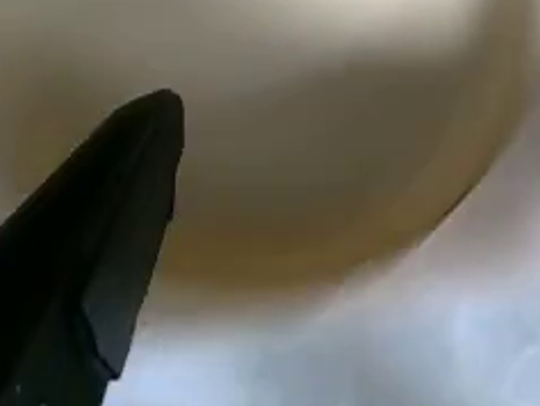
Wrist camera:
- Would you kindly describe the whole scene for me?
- A dark, pointed gripper finger reaches in from the lower left. Behind it is a large, blurred, pale beige shape with a curved edge, filling most of the upper part of the view. Below that is a light, bluish-grey surface, also out of focus.
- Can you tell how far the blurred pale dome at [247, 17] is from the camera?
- approx. 211 mm
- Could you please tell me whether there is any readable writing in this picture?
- No, there isn't any.
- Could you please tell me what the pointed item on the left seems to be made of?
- It seems to be made of a hard material such as plastic, though it's difficult to be certain.
